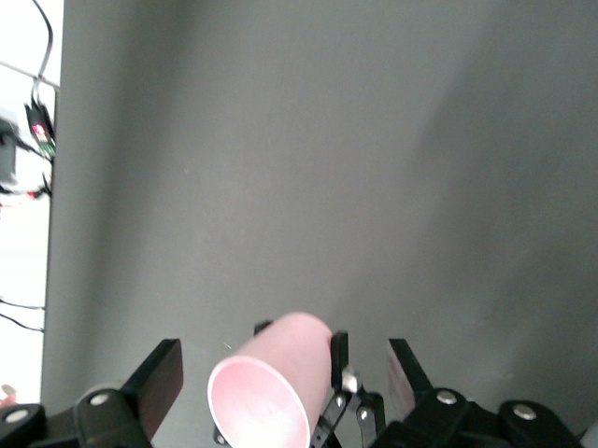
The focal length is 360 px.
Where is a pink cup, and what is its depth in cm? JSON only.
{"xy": [266, 391], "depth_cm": 27.8}
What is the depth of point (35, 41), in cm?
56.8
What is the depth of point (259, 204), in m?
0.625
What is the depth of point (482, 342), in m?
0.661
